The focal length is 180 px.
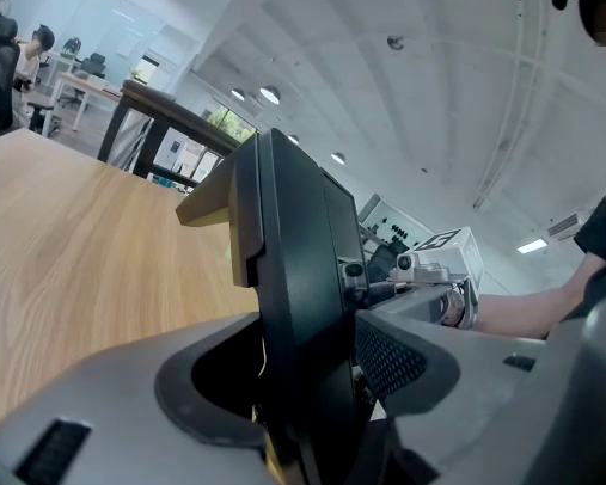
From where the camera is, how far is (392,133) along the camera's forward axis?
3670 millimetres

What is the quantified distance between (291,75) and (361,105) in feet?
6.386

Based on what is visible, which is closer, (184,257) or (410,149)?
(184,257)

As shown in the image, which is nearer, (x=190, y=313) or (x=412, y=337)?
(x=412, y=337)

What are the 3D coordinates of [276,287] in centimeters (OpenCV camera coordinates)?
(-1.4, 2.3, 9.3)

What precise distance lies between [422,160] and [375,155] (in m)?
1.419

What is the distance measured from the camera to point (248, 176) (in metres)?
0.099

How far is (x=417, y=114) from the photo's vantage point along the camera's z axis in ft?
8.858

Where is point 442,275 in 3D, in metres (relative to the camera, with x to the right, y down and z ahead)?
(0.142, 0.036, 0.156)

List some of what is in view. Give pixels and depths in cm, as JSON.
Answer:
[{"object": "telephone", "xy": [294, 313], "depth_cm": 9.0}]

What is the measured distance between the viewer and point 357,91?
3.067m

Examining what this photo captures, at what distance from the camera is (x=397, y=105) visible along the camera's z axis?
283.5cm

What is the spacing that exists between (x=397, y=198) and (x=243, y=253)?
5641mm

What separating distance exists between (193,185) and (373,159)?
542.1 centimetres

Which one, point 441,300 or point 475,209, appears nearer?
point 441,300

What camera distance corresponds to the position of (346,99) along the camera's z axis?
3486 millimetres

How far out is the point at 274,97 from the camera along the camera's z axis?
3.160 meters

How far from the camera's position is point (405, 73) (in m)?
2.038
